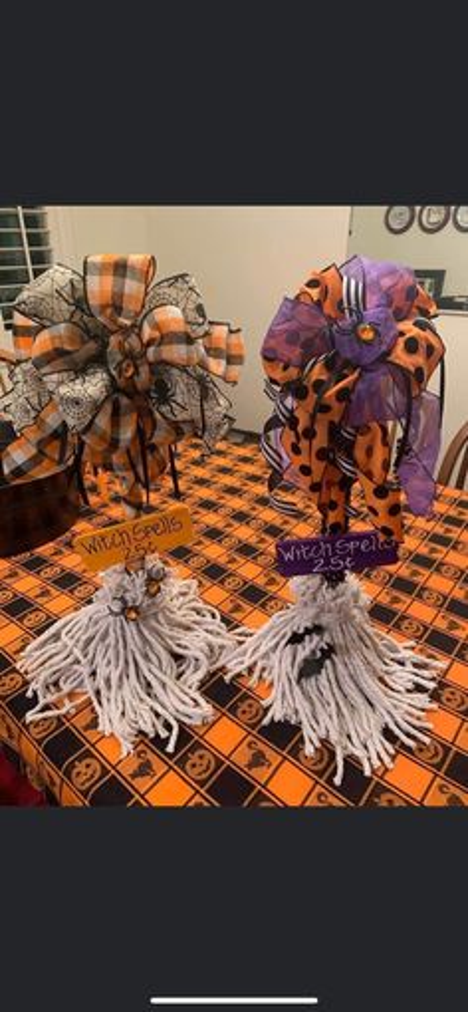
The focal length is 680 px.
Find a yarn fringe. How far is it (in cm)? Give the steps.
Pixel: (338, 675)
Endpoints: (270, 620), (427, 741)
Span in pixels = sqrt((427 - 270)**2 + (741 - 620)**2) = 198 px
Actual span ~ 25.3 cm
Distance from the camera = focal length * actual span / span in pixels = 680 * 25.3 / 198 = 86.9 cm
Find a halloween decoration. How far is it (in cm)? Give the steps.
Pixel: (328, 455)
Endpoints: (336, 780), (359, 256)
Span in pixels = sqrt((359 - 336)**2 + (780 - 256)**2) = 525 px
Actual span ~ 57.6 cm
Distance from the camera = focal length * actual span / span in pixels = 680 * 57.6 / 525 = 74.6 cm
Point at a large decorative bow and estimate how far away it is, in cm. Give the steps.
Pixel: (353, 393)
Endpoints: (342, 530), (355, 256)
Span in pixels = sqrt((355 - 342)**2 + (530 - 256)**2) = 274 px
Actual span ~ 29.2 cm
Distance from the camera = focal length * actual span / span in pixels = 680 * 29.2 / 274 = 72.5 cm
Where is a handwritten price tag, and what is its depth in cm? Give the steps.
Pixel: (336, 554)
Endpoints: (276, 558), (397, 548)
Span in pixels = sqrt((397 - 276)**2 + (558 - 548)**2) = 121 px
Actual span ~ 14.5 cm
Distance from the camera = focal length * actual span / span in pixels = 680 * 14.5 / 121 = 81.5 cm
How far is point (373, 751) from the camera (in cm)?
81.2
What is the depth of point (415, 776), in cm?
78.4
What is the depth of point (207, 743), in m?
0.831
